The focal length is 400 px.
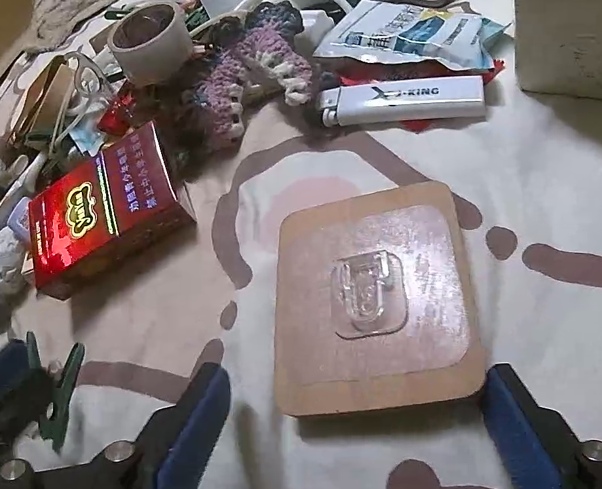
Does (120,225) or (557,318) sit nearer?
(557,318)

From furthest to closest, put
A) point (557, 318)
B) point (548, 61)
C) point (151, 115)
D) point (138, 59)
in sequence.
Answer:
point (151, 115) > point (138, 59) > point (548, 61) > point (557, 318)

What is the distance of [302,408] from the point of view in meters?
0.112

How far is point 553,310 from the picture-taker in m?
0.106

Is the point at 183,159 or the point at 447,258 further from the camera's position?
the point at 183,159

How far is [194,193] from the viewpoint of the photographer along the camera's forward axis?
197 millimetres

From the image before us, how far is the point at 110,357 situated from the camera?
0.543 ft

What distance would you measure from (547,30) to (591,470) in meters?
0.157

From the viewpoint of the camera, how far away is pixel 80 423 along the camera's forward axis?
155 mm

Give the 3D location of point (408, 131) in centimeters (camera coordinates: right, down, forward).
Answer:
(4.5, -4.9, 16.6)

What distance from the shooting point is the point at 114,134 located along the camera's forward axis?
0.755 ft

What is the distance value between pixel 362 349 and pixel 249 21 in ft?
0.576

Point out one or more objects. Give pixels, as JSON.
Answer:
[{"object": "clear hook", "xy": [375, 298]}]

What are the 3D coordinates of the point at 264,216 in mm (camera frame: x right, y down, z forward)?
(-15, -12, 171)

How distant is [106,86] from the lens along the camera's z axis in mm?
223

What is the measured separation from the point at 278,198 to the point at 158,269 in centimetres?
6.4

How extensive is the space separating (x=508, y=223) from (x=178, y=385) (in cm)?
13.6

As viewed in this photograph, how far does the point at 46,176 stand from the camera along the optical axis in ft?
0.805
